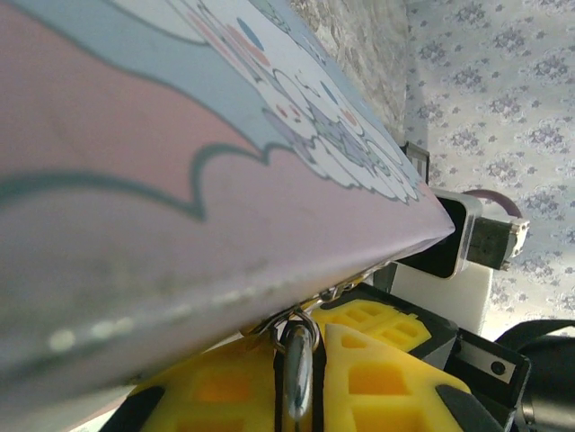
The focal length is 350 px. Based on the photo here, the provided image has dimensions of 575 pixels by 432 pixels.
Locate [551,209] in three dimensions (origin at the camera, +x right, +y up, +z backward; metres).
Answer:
(0.453, 0.013, -0.609)

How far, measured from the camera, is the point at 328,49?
1.130 ft

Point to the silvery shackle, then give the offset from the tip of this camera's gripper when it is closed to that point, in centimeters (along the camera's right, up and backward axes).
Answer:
(298, 369), offset (0.0, 0.8, 3.1)

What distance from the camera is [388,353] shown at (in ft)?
0.242

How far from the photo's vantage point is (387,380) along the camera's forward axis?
0.068m

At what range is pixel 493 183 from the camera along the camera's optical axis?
653mm

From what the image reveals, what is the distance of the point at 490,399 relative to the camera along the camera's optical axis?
166 mm

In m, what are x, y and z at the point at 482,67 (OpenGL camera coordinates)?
(0.356, 0.276, -0.650)

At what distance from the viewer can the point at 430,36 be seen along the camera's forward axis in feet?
2.263

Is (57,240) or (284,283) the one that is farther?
(284,283)

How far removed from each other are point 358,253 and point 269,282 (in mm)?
35

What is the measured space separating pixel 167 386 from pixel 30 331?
1.24 inches

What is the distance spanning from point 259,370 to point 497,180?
0.706 metres

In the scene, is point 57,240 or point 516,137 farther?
point 516,137

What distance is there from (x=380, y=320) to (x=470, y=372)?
5.9 cm

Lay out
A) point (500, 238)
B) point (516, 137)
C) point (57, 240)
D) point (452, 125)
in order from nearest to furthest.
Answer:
1. point (57, 240)
2. point (500, 238)
3. point (516, 137)
4. point (452, 125)

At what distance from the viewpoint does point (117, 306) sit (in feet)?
0.142

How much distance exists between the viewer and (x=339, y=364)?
0.070 meters
